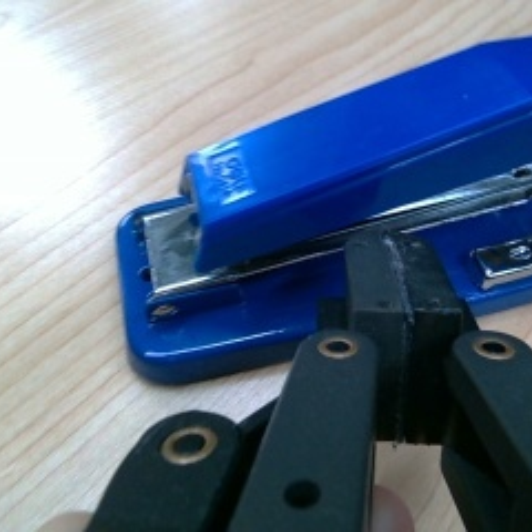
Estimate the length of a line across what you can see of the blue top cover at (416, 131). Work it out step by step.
Real size: about 2.8 cm
Endpoints: (398, 77), (436, 190)
Apparent size = sqrt((436 - 398)^2 + (190 - 77)^2) = 119 px
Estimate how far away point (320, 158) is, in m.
0.100
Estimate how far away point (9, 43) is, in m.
0.185
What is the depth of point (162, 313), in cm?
10.7
